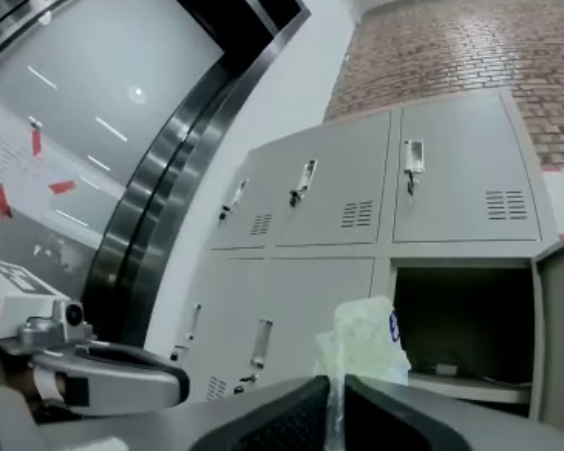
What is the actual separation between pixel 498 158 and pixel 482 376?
1.651ft

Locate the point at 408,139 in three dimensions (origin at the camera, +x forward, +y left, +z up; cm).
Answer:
(49.4, -28.8, 21.6)

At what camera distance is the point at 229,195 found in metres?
0.873

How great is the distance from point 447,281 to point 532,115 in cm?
105.1

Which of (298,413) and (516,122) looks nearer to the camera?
(298,413)

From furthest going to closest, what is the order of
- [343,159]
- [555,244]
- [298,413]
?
[343,159]
[555,244]
[298,413]

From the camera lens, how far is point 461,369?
15.16 inches

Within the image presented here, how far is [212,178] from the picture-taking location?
867 mm

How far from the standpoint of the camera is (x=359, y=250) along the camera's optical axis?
16.97 inches

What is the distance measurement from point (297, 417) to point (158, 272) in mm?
719

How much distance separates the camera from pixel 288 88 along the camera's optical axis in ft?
4.154

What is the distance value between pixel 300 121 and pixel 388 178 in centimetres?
99.0

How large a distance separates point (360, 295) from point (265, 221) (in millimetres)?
360

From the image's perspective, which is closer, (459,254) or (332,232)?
(459,254)

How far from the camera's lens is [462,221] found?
32.6 cm

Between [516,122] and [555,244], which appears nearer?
[555,244]

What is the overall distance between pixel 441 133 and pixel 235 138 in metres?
0.761

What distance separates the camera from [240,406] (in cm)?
6.5

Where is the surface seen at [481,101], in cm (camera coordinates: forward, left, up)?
(41.5, -45.7, 33.3)

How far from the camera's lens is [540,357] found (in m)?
0.155

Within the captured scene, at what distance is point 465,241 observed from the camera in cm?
30.7

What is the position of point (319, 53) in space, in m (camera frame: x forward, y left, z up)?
(1.593, -0.208, 1.303)

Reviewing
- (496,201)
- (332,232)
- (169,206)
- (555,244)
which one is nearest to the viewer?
(555,244)
